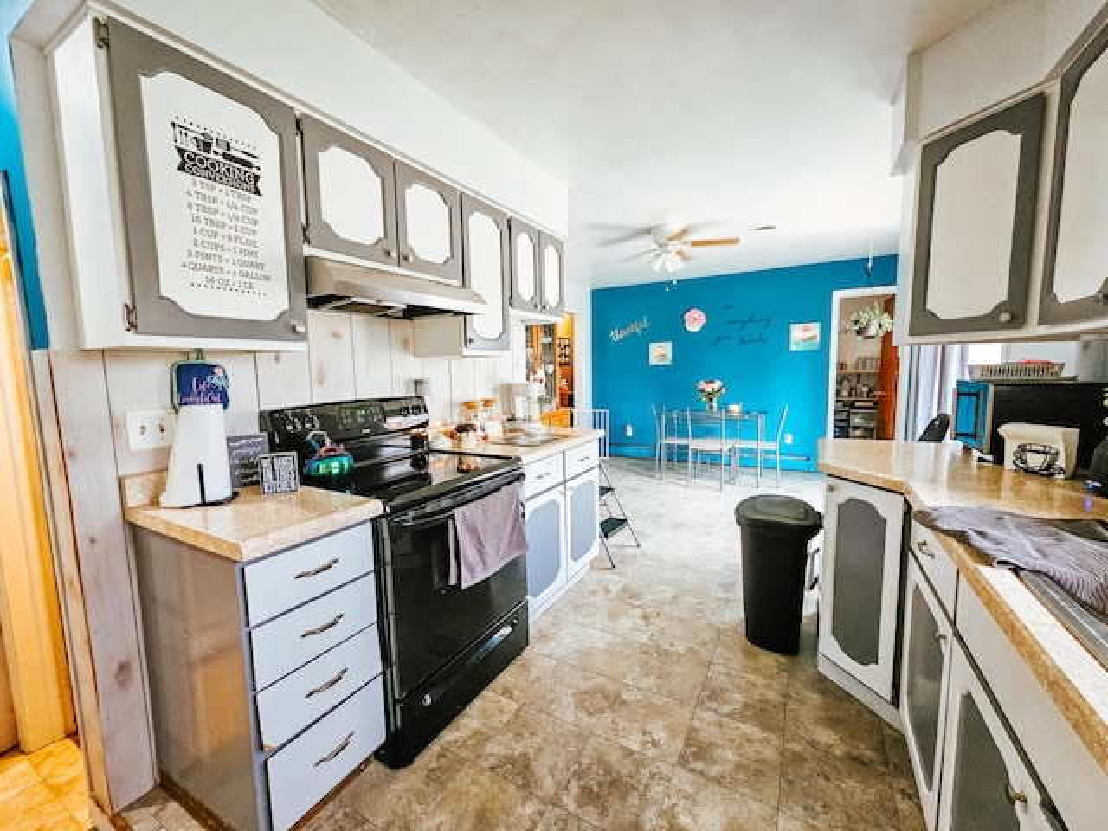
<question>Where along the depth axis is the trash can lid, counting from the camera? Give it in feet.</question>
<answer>Around 7 feet</answer>
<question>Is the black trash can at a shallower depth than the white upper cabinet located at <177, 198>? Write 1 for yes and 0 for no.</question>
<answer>0</answer>
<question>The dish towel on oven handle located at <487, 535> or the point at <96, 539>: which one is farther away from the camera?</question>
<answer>The dish towel on oven handle located at <487, 535></answer>
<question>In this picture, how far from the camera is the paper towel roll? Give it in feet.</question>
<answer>Around 5 feet</answer>
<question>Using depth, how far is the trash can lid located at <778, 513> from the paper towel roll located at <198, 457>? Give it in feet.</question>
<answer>Around 7 feet</answer>
